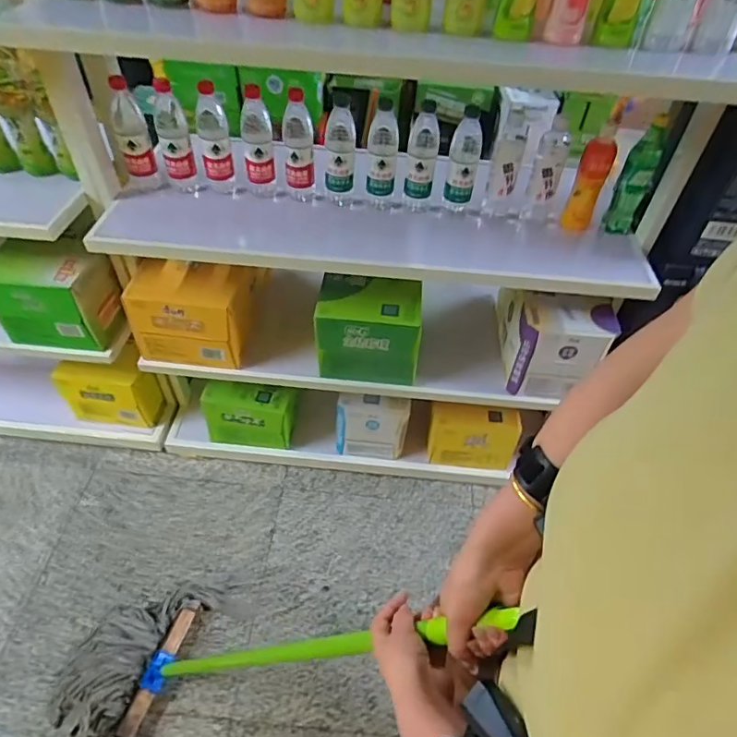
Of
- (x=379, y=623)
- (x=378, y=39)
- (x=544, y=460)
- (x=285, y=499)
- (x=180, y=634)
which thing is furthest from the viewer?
(x=285, y=499)

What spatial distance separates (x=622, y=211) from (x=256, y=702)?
1.389 meters

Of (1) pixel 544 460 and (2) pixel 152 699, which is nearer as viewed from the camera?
(1) pixel 544 460

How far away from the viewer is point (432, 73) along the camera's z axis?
767 mm

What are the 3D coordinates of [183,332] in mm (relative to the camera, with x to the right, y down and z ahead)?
(-433, -85, 1217)

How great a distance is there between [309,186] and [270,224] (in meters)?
0.140

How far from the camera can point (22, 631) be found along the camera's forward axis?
4.157 ft

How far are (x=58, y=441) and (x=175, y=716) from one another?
883 mm

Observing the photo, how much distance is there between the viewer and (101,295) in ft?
4.114

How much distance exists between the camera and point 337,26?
2.781ft

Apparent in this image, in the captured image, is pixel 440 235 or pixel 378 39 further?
pixel 440 235

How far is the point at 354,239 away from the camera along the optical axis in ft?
4.052

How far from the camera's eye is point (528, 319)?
1.142m

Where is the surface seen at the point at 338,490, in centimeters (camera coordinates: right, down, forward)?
(-8.9, 37.1, 156.3)

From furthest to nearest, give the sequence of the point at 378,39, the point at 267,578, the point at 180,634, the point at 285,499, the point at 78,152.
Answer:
the point at 285,499
the point at 267,578
the point at 180,634
the point at 78,152
the point at 378,39

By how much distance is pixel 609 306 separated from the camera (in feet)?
3.830

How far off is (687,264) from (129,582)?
1.528m

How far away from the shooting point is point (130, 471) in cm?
158.1

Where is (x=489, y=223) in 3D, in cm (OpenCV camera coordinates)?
(27.5, -33.0, 116.7)

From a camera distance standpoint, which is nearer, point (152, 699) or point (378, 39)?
point (378, 39)

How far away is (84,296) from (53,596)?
0.771 meters

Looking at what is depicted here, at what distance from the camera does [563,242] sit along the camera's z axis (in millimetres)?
1167

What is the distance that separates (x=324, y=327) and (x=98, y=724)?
98.0 centimetres
